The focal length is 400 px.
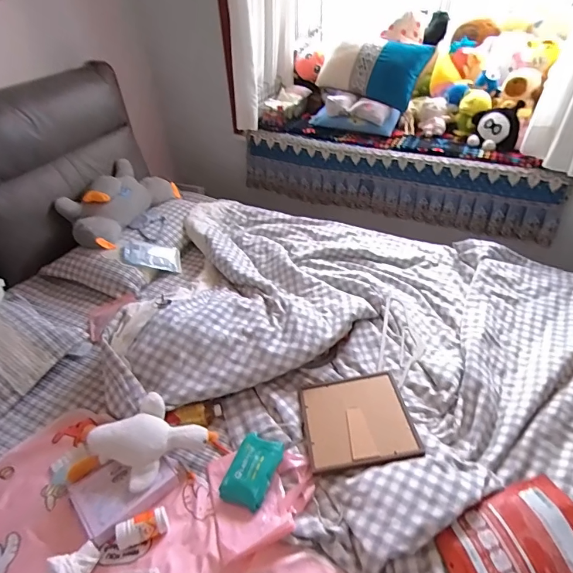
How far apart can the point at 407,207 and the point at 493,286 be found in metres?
0.706

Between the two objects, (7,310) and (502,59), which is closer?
(7,310)

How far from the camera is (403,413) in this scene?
1.027 metres

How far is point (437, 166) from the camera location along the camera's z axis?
1808 mm

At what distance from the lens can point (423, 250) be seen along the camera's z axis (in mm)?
1659

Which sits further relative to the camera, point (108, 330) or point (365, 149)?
point (365, 149)

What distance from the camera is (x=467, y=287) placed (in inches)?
57.19

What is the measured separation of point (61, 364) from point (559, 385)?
150.2 cm

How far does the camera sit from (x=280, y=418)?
108.4 centimetres

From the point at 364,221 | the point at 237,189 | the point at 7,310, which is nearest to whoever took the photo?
the point at 7,310

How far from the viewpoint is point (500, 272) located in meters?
1.483

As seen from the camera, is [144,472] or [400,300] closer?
[144,472]

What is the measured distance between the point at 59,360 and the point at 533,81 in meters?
2.205

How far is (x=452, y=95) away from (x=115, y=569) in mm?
2275

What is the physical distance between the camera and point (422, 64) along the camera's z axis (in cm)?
196.7

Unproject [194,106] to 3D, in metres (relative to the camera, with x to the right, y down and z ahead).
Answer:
(-0.511, -1.005, 2.219)

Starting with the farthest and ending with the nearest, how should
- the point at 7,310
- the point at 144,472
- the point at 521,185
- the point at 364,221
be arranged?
the point at 364,221
the point at 521,185
the point at 7,310
the point at 144,472

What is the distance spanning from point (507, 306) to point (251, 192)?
1.588 m

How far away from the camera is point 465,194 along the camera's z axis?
1830 mm

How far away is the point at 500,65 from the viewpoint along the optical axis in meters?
2.003

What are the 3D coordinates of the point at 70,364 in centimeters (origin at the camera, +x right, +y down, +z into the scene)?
(-69.7, 25.1, 128.4)

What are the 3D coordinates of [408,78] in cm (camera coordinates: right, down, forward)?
(60.7, -103.3, 197.9)

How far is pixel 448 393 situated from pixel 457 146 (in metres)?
1.264
